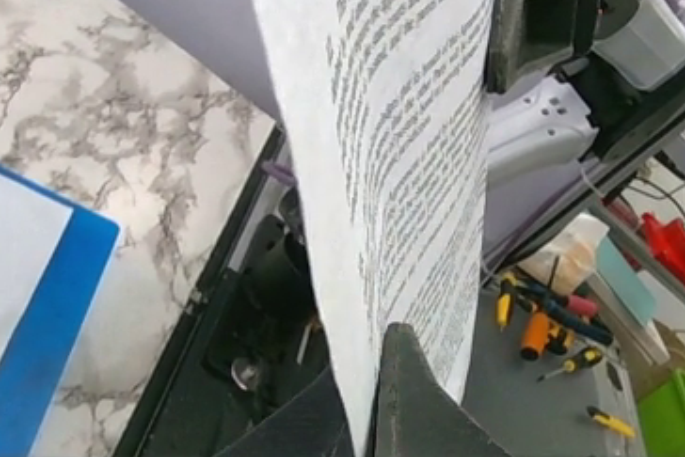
Euclidean distance to the folder at (x=44, y=330) from fingertips (cm): 38.1
